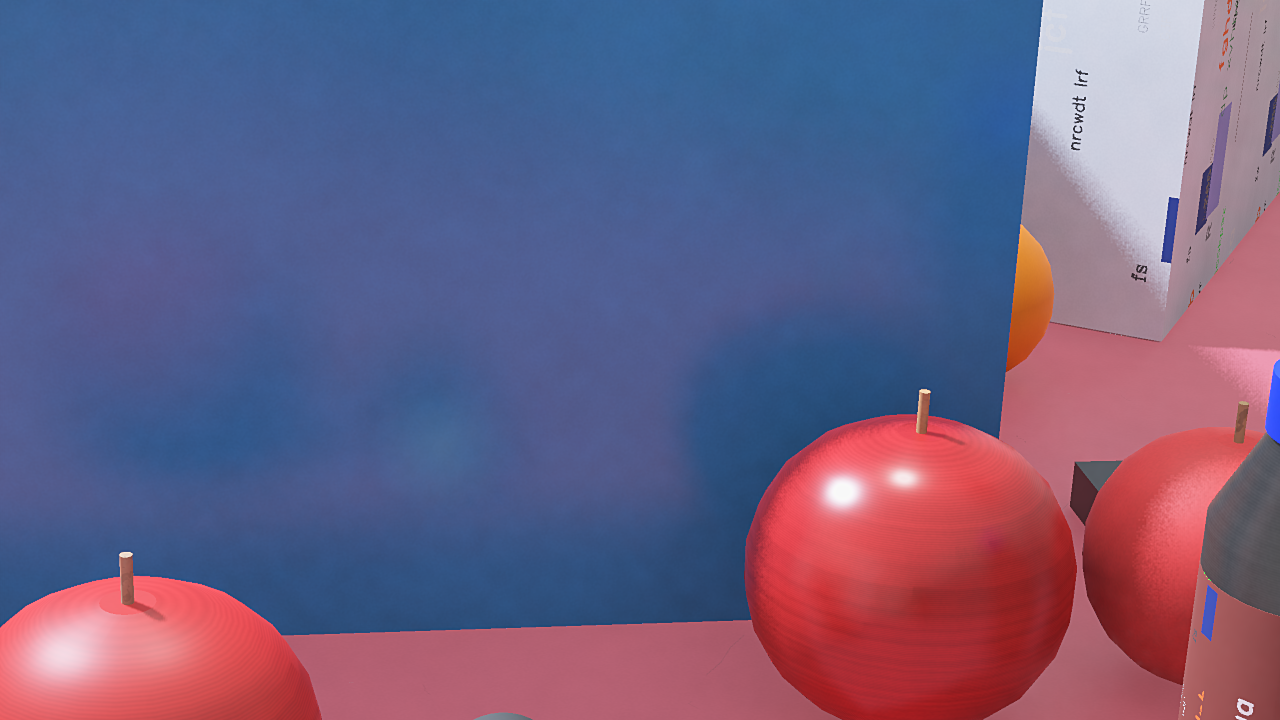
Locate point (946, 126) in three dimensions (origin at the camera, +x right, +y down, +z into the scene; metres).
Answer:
(0.075, -0.057, 0.572)

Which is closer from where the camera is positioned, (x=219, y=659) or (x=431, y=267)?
(x=219, y=659)

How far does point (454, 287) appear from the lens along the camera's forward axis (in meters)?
0.568

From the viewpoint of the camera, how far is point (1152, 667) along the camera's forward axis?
0.575 m

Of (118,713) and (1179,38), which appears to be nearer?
(118,713)

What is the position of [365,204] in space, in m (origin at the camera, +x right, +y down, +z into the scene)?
(-0.065, -0.037, 0.557)

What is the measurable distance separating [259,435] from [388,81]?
0.094 meters

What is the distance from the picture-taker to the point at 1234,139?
0.887 meters

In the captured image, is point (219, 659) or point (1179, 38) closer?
point (219, 659)

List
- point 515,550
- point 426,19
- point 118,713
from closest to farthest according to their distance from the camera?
point 118,713
point 426,19
point 515,550

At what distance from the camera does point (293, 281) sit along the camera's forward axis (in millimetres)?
561

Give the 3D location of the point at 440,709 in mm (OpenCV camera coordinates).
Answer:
(-48, 84, 562)

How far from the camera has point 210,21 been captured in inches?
21.12

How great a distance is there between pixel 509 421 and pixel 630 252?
53mm

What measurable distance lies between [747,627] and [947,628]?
9.7cm

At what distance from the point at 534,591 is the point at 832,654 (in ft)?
0.328

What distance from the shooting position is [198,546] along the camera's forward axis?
582 mm

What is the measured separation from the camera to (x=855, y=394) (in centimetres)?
59.4

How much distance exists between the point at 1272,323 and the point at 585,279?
0.372m

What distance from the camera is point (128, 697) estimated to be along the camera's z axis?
0.434 m

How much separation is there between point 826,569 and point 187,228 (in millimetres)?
170

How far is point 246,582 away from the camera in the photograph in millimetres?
587

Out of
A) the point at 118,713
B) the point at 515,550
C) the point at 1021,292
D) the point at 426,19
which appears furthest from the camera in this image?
the point at 1021,292
